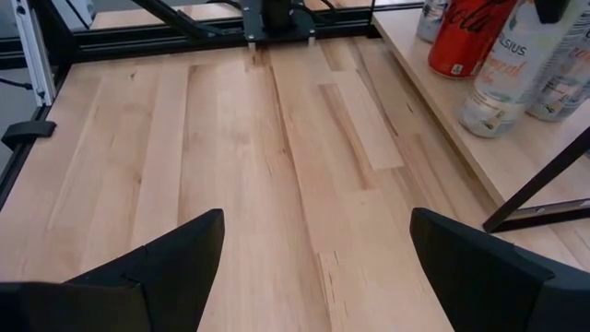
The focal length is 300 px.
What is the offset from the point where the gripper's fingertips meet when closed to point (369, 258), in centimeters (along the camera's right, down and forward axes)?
(6.7, 7.3, 18.9)

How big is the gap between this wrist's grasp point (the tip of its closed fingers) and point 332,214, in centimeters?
22.5

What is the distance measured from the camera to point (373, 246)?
0.306 meters

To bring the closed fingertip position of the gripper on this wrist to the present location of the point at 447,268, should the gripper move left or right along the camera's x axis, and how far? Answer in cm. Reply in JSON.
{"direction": "right", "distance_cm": 3.4}

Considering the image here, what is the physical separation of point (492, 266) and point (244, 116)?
0.386m

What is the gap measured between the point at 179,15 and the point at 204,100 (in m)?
0.159

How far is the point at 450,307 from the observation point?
0.085 meters

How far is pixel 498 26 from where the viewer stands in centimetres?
34.1

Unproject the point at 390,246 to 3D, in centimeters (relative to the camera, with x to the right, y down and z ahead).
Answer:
(10.1, 8.2, 30.6)

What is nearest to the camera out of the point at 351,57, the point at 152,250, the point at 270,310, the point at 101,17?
the point at 152,250

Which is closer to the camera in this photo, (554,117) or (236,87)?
(554,117)

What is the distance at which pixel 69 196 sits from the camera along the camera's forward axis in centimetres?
34.3

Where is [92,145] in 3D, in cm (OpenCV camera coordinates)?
(-26.4, -2.9, 39.2)

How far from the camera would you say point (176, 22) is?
483 millimetres

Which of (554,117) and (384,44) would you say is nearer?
(554,117)

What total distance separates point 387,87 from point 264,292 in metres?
0.353

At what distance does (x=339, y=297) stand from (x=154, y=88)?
1.323ft

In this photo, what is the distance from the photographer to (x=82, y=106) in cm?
43.9

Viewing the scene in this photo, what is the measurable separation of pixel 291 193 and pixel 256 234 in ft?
0.208

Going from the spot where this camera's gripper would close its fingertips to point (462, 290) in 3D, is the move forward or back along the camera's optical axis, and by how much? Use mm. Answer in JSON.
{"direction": "back", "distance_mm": 30}

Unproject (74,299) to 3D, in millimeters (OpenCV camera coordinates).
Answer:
(-32, 19, 43)

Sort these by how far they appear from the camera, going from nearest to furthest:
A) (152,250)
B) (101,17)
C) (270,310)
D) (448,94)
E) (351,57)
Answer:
(152,250) < (270,310) < (448,94) < (351,57) < (101,17)

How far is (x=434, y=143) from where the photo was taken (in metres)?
0.393

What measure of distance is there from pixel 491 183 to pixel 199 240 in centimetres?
31.5

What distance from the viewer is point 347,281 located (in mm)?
284

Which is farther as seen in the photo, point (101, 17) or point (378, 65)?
point (101, 17)

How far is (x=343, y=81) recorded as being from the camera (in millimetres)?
474
